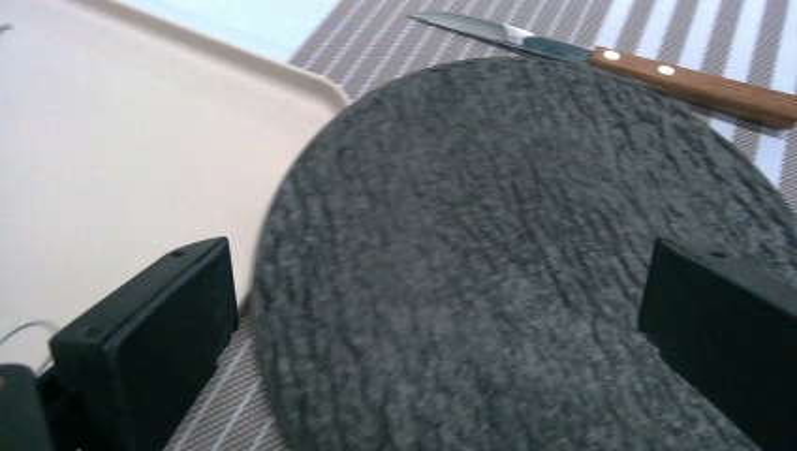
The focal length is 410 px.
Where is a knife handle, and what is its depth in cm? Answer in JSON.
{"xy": [743, 100], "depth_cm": 19.5}
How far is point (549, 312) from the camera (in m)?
0.158
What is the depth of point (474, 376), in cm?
14.8
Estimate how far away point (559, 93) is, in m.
0.192
